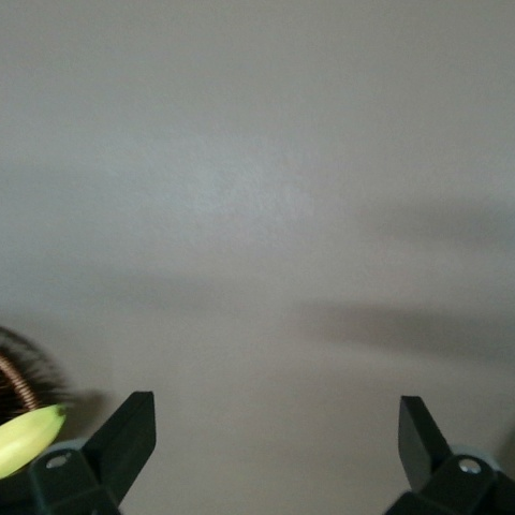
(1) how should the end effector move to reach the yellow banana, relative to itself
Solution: left 21.6 centimetres; down 9.3 centimetres; forward 15.2 centimetres
